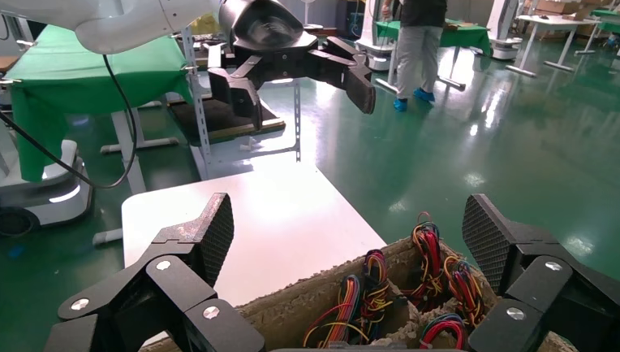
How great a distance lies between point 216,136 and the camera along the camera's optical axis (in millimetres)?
1832

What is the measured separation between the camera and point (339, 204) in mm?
1006

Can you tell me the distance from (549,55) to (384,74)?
10.116 ft

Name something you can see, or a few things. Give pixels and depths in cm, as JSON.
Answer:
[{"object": "person", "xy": [419, 32], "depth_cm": 307.8}]

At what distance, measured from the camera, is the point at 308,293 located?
1.371 feet

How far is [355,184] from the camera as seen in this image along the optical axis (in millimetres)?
2305

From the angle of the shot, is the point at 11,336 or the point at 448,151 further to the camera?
the point at 448,151

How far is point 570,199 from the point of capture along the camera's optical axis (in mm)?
2221

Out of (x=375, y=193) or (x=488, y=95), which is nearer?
(x=375, y=193)

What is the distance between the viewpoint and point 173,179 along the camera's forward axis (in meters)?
2.234

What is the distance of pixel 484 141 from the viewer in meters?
2.867

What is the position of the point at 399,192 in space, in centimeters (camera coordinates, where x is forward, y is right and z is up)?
(223.2, 57.3, -10.4)

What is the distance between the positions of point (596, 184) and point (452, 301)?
269.0 cm

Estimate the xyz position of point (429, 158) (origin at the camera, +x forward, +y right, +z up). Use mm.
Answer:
(2600, 893, 126)

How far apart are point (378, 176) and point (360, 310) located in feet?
6.586

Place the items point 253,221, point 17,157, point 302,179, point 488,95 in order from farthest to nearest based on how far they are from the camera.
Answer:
point 488,95 > point 17,157 > point 302,179 > point 253,221

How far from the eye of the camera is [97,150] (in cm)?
254.5

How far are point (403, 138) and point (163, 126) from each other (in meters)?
1.917
